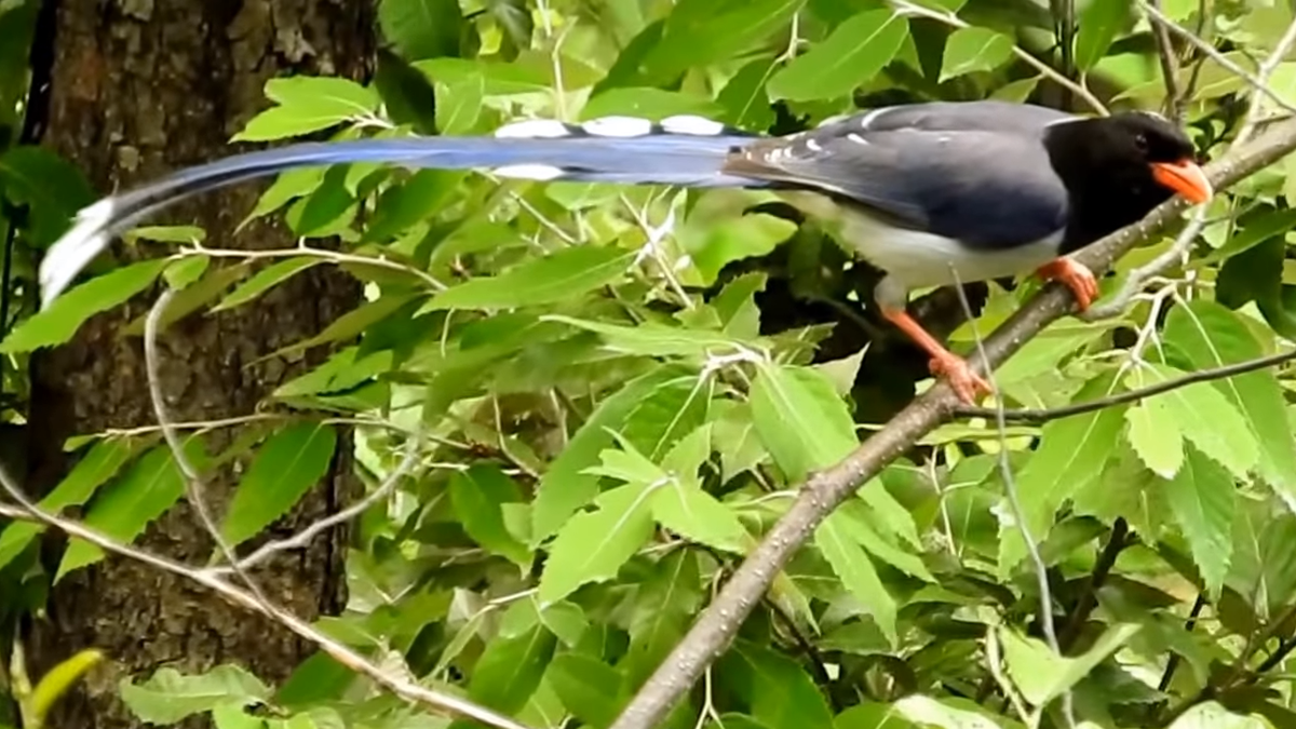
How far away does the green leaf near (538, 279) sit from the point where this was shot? Roughly 137.0 cm from the viewpoint.
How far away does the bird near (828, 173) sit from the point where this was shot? Roughly 157.5 cm from the viewpoint.
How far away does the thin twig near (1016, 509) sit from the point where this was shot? Roughly 124.1 cm from the viewpoint.
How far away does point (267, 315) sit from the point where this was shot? Roughly 169.0 cm from the viewpoint.
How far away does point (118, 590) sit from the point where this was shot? Roughly 169.7 cm from the viewpoint.
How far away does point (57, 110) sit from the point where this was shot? Roughly 167.9 cm from the viewpoint.
